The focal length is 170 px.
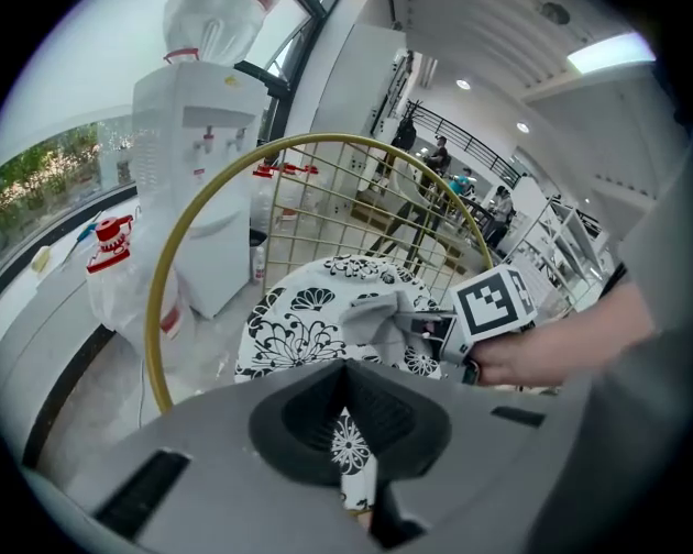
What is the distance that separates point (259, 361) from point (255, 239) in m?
1.205

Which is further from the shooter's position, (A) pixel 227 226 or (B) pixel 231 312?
(B) pixel 231 312

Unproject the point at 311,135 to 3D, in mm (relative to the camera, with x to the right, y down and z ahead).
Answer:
(-68, -276, 261)

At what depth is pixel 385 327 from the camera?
0.307 m

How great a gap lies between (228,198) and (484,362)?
3.171 ft

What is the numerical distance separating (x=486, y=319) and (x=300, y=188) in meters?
1.446

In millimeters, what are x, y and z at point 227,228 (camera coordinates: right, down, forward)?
(-591, -243, 699)

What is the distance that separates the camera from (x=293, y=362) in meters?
0.260

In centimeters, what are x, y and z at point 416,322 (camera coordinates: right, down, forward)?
(11.4, 7.5, 25.3)

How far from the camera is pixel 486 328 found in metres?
0.153

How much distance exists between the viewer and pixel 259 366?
0.225m

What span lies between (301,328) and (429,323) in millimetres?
222

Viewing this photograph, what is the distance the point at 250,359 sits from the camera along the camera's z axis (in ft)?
0.737

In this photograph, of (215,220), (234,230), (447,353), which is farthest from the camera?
(234,230)

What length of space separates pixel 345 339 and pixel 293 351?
0.105 m

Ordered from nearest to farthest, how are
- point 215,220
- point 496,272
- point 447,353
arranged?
1. point 496,272
2. point 447,353
3. point 215,220

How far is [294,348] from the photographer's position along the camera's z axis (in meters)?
0.273

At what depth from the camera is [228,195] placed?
1.980ft

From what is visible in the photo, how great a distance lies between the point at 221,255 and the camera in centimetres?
74.0

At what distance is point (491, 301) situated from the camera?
15.5 cm

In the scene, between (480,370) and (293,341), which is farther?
(293,341)

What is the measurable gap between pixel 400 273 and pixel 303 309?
0.860 ft

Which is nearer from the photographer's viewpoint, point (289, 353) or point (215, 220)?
point (289, 353)
